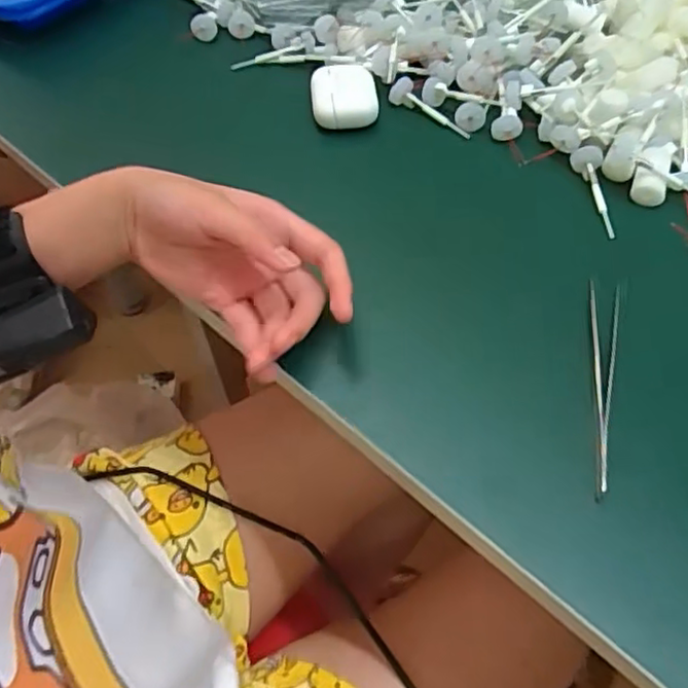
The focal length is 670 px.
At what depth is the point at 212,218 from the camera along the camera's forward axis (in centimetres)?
34.8

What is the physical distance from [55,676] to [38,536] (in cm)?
6.1

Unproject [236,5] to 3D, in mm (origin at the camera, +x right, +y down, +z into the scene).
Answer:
(-91, -286, 540)

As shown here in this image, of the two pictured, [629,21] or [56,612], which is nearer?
[56,612]

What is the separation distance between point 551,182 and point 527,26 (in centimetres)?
13.6

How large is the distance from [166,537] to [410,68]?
396 mm

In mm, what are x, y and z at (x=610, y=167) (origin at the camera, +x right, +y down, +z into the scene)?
(180, -120, 437)

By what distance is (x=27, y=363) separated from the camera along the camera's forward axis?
379 millimetres

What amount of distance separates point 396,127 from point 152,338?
91.1 centimetres

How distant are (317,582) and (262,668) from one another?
0.515 feet

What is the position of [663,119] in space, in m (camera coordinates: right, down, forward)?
(0.213, -0.149, 0.425)

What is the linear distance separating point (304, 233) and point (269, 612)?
33.3cm

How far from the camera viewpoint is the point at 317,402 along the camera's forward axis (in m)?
0.366

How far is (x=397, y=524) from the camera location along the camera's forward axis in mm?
635

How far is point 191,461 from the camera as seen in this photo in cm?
54.2

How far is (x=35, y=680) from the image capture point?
0.307m

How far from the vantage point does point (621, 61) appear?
45.4 cm

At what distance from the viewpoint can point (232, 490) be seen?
1.747ft

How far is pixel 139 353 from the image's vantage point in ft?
4.275

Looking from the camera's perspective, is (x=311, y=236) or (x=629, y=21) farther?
(x=629, y=21)
